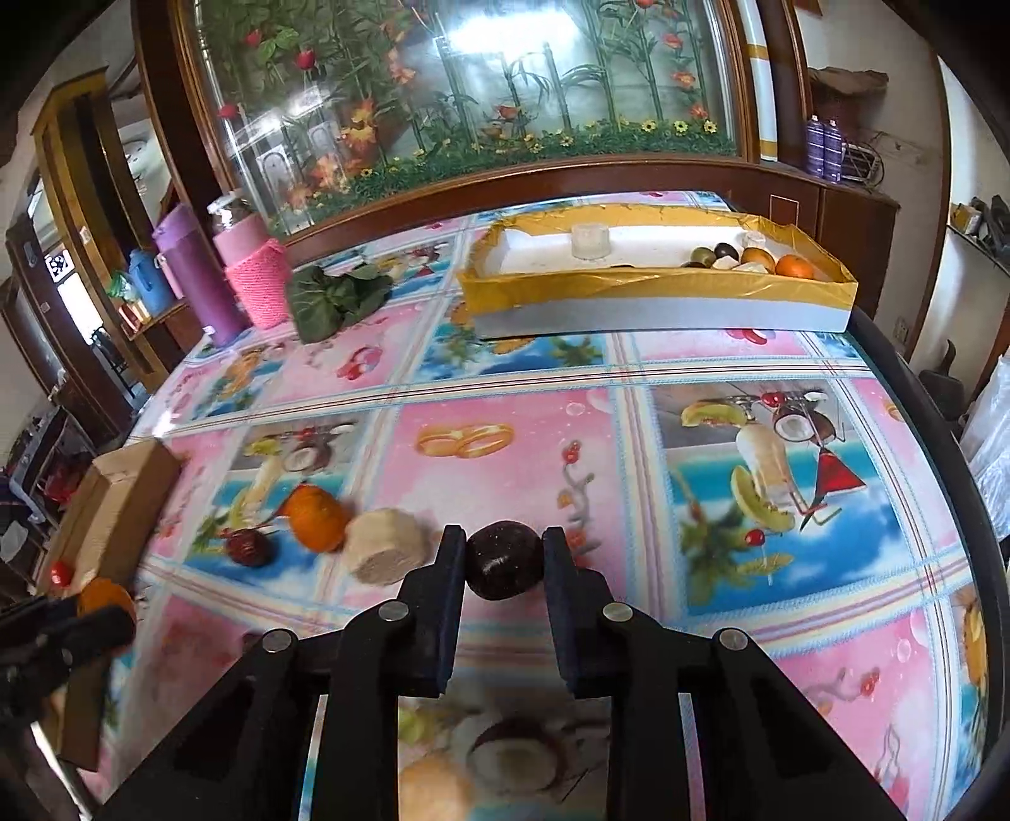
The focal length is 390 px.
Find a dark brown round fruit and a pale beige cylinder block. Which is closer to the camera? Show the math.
Dark brown round fruit: pixel (504, 561), depth ~ 11.1 cm
Pale beige cylinder block: pixel (387, 547), depth ~ 14.0 cm
Depths: 11.1 < 14.0
Closer to the camera: dark brown round fruit
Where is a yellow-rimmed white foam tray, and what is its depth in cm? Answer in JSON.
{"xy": [656, 294], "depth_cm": 21.3}
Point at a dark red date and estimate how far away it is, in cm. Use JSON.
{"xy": [249, 548], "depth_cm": 16.6}
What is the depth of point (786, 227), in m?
0.25
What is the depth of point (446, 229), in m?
0.45
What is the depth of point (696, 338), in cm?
22.4
